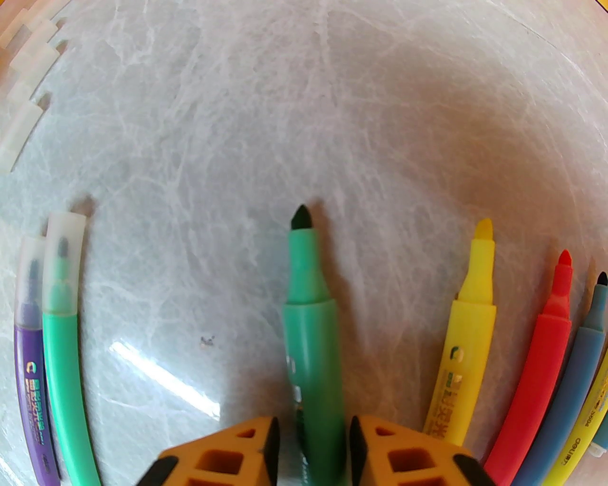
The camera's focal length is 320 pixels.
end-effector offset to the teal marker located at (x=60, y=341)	Left 3.6 inches, then up 0.8 inches, then forward 0.2 inches
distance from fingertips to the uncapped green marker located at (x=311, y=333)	1.2 inches
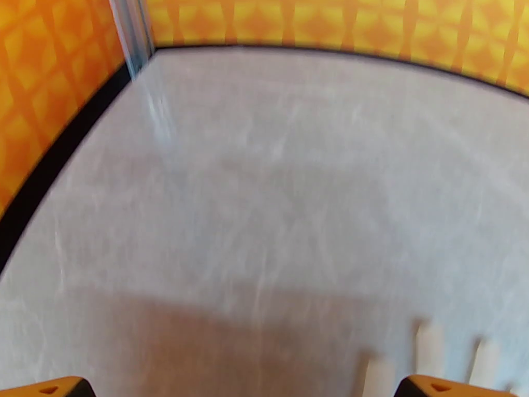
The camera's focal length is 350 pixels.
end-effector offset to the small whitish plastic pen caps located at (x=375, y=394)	Right 3.1 inches, then down 2.5 inches, then forward 1.2 inches
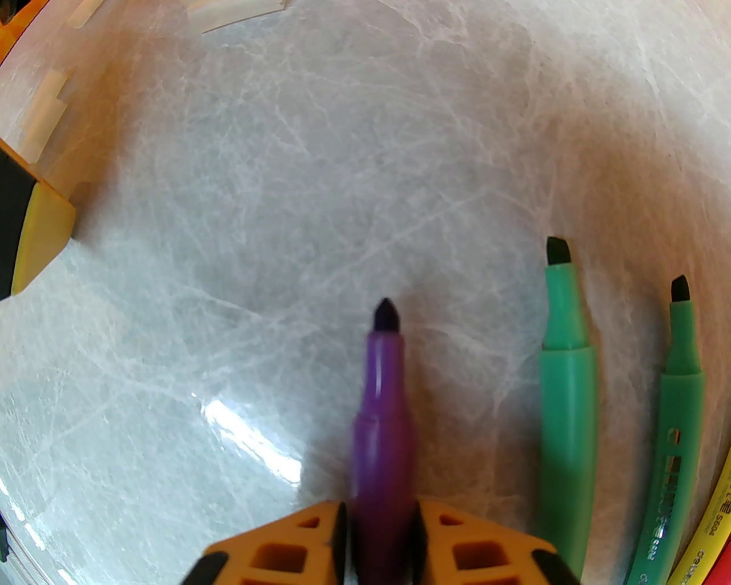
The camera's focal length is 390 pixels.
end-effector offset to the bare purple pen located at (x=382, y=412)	Right 0.0 inches, then up 1.2 inches, then forward 0.2 inches
